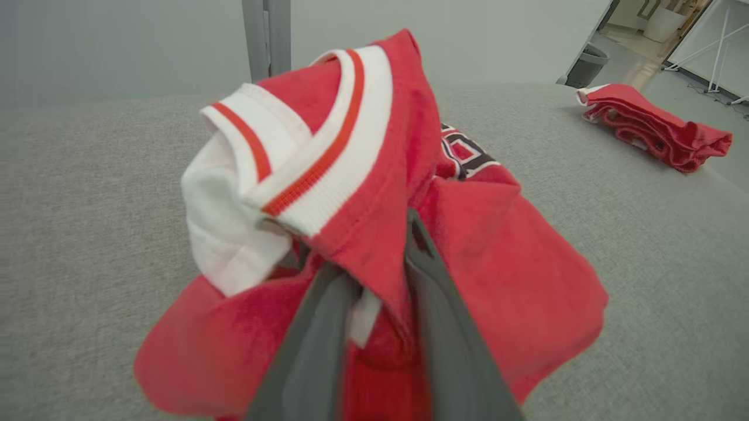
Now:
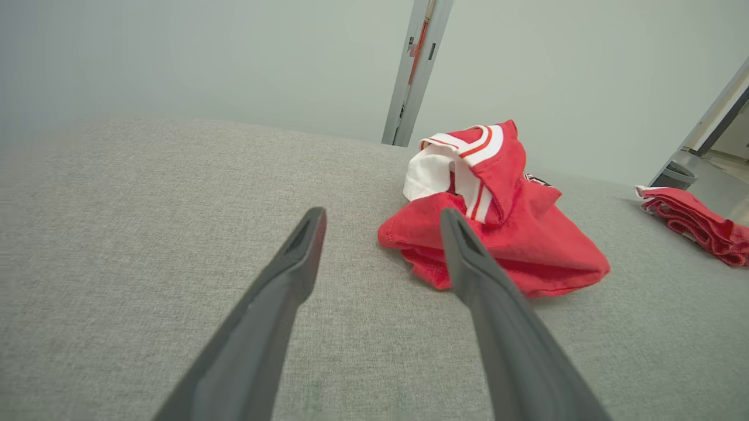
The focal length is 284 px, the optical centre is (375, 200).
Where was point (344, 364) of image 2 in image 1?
out of view
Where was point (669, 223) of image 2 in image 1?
[618, 133]
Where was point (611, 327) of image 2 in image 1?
[605, 369]
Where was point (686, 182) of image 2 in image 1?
[599, 64]
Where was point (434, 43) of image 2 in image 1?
out of view
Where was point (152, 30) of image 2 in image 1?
out of view
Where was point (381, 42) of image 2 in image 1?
out of view
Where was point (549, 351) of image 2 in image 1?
on the gripper
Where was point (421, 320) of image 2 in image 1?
out of view
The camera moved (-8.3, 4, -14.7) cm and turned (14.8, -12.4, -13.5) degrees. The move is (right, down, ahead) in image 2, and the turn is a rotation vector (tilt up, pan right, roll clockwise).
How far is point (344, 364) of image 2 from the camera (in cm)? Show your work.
In image 1: out of view, so can't triangulate
Depth: about 16.9 cm
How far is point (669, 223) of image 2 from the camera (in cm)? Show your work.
In image 1: (618, 133)
Lens distortion: too large to triangulate
Depth: about 41.9 cm
